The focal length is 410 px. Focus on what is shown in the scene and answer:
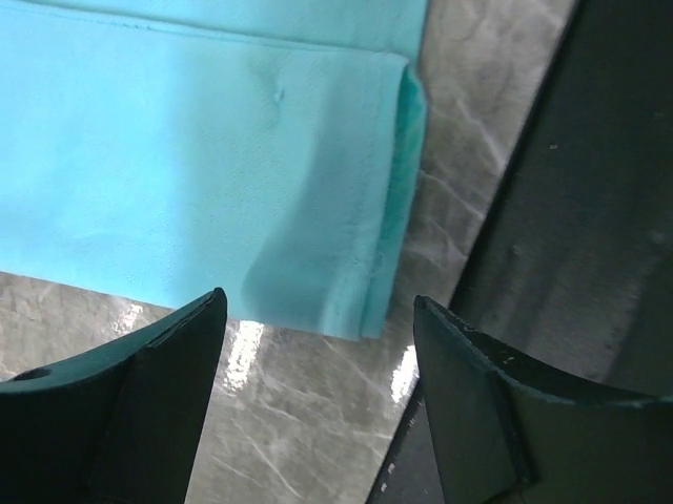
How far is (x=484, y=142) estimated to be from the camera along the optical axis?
16.1 cm

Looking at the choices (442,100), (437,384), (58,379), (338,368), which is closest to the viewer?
(58,379)

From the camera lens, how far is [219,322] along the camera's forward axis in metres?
0.143

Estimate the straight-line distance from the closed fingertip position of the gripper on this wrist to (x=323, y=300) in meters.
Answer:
0.032

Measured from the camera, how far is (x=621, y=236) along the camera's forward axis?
15.8 cm

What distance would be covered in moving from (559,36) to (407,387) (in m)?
0.154

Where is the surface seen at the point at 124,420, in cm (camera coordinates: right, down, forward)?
(-4.1, 3.2, 8.0)

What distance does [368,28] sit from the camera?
0.158 meters

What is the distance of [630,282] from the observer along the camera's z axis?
0.161 meters

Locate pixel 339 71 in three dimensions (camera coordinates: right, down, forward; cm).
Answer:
(0.2, -7.3, 16.3)

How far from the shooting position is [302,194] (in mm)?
173

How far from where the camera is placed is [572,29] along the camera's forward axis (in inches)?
5.86

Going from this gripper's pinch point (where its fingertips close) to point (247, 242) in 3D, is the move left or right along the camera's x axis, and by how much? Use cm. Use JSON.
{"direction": "left", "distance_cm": 3.2}

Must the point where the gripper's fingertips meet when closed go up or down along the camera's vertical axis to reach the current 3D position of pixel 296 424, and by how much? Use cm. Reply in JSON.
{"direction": "down", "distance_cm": 6.4}

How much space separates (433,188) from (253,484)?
169mm

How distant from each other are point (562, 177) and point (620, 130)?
26 mm

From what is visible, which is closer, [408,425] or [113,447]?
[113,447]

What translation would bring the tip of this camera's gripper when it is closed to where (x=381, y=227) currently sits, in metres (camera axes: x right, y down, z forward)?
(0.025, -0.029, 0.022)

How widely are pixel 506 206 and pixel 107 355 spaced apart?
0.145 m

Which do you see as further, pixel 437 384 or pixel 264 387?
pixel 264 387

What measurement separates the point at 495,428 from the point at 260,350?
134 millimetres

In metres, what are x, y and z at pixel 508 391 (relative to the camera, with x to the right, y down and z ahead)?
(0.029, 0.023, 0.068)

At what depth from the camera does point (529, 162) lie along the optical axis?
15.9 centimetres

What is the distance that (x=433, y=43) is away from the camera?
0.156 m

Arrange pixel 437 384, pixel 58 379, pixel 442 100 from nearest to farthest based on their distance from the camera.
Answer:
1. pixel 58 379
2. pixel 437 384
3. pixel 442 100

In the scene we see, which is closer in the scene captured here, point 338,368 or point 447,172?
point 447,172

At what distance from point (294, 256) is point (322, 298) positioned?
0.022 m
